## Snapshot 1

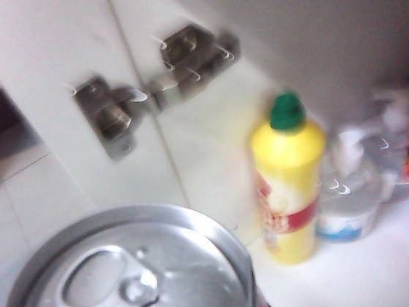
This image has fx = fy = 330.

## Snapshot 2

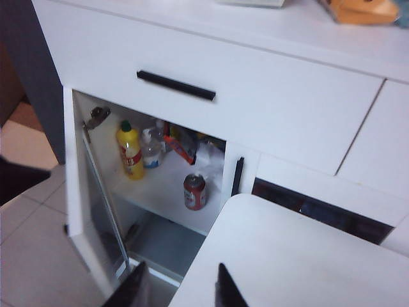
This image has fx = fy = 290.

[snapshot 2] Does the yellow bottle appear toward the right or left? Left.
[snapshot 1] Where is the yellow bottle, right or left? Right.
